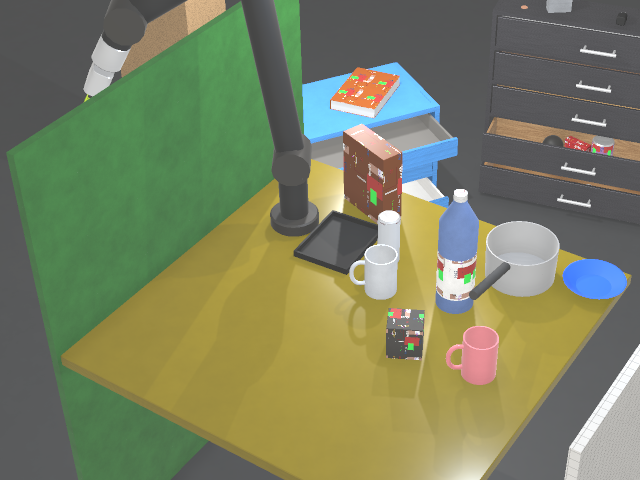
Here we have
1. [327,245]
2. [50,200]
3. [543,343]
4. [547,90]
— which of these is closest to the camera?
[50,200]

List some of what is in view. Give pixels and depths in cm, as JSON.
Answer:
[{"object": "box", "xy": [405, 334], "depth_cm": 260.5}, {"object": "pot", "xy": [520, 251], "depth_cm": 293.0}]

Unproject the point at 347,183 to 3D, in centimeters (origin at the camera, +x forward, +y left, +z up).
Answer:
(309.0, -7.1, 14.5)

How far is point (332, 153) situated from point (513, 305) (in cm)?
124.2

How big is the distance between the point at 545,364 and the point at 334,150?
1.45 metres

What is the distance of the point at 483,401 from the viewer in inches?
100.15

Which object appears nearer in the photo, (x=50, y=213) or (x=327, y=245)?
(x=50, y=213)

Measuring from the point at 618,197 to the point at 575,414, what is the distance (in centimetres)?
94.8

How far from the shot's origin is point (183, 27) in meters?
3.83

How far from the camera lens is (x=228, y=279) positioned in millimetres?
2883

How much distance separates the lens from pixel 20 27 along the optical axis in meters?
5.38

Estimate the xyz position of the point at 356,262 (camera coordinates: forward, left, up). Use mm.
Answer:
(2780, -84, -52)

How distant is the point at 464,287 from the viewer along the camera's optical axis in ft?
8.93

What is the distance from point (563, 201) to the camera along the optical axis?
13.536 feet

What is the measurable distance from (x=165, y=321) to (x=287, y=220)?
17.02 inches

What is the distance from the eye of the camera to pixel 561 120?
13.469 ft

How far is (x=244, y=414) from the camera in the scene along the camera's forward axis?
2.53 meters

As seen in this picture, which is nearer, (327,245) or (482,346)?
(482,346)
